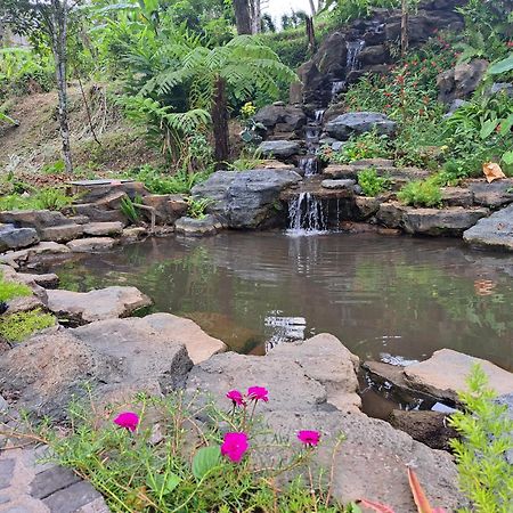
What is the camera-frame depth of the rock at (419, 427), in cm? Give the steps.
Opposite edges: (393, 409), (451, 439)
Real size parallel to the image plane ≈ 34.8 cm
Size in the image = sqrt((451 - 393)^2 + (439 - 409)^2) = 65 px
Focal length ≈ 500 px
Distance from the camera = focal length * real size / size in the image = 500 * 34.8 / 65 = 267.7 cm
